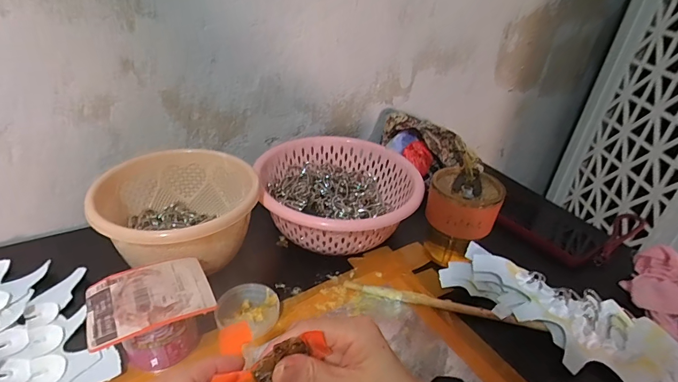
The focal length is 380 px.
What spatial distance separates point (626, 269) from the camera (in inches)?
19.42

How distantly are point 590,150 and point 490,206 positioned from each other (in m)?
0.42

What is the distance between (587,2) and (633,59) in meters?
0.14

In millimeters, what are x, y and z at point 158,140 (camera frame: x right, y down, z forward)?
(-238, -66, 506)

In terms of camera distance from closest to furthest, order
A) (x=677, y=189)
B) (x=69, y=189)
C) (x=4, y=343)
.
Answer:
(x=4, y=343) → (x=69, y=189) → (x=677, y=189)

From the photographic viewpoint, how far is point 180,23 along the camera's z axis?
0.45 meters

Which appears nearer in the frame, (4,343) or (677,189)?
(4,343)

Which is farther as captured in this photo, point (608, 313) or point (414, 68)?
point (414, 68)

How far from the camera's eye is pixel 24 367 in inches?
13.32

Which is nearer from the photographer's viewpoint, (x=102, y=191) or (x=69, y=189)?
(x=102, y=191)

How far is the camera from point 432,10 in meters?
0.60

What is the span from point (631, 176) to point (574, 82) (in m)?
0.24

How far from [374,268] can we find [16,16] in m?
0.47

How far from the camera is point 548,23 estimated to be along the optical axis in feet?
2.27

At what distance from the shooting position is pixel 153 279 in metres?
0.35

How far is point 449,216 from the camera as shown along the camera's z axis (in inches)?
17.48

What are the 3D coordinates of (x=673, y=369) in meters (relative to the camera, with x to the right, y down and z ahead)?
(0.323, 0.172, 0.371)

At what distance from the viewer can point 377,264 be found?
0.49 metres

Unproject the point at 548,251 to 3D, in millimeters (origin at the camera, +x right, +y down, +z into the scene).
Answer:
(291, 84, 533)

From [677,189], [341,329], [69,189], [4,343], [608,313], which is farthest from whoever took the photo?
[677,189]

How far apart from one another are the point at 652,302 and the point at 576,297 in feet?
0.26

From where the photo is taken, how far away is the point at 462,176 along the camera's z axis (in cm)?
47.1

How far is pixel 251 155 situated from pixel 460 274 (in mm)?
341
